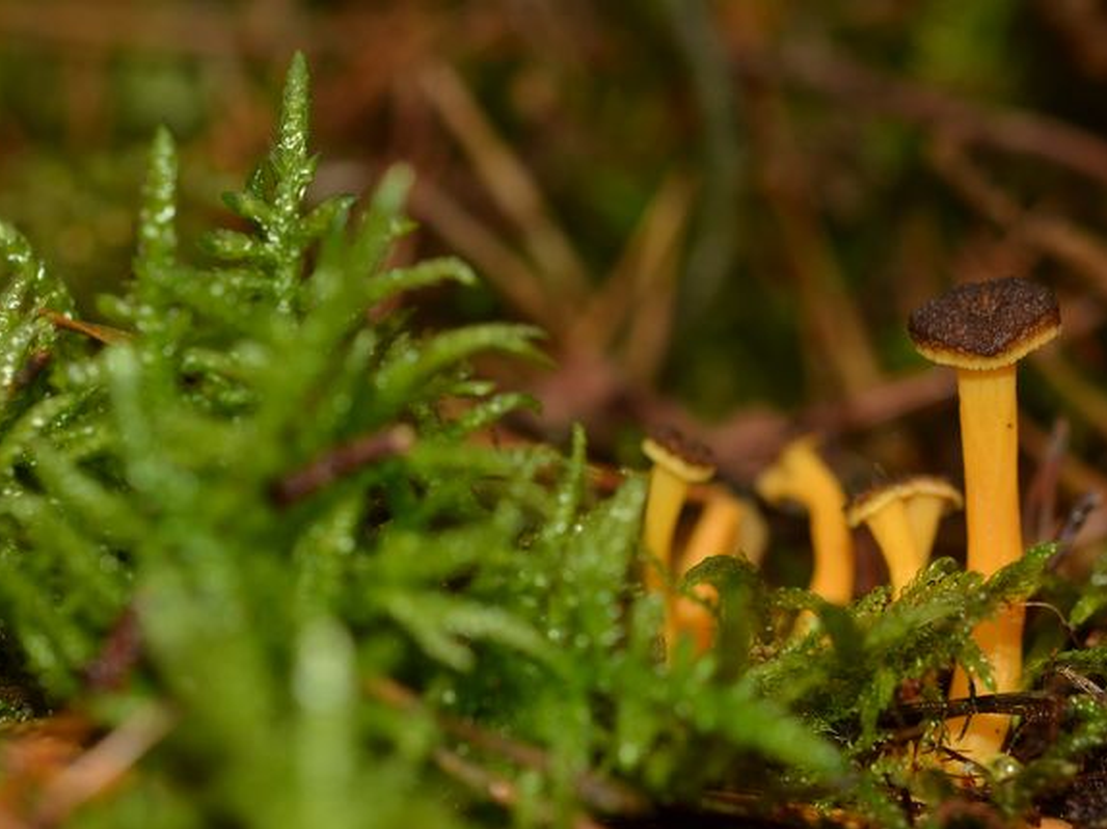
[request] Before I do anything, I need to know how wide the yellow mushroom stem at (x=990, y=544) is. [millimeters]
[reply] 5 millimeters
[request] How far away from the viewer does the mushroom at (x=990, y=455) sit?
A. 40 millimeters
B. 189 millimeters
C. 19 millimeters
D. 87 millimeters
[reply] B.
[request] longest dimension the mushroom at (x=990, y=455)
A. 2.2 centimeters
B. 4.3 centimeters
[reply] B.
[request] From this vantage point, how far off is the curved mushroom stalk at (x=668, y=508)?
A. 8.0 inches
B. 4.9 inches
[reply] A.
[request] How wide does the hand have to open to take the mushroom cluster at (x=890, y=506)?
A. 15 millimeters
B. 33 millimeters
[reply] B.
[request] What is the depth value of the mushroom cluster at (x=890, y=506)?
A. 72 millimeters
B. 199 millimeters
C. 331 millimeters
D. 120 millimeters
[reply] B.
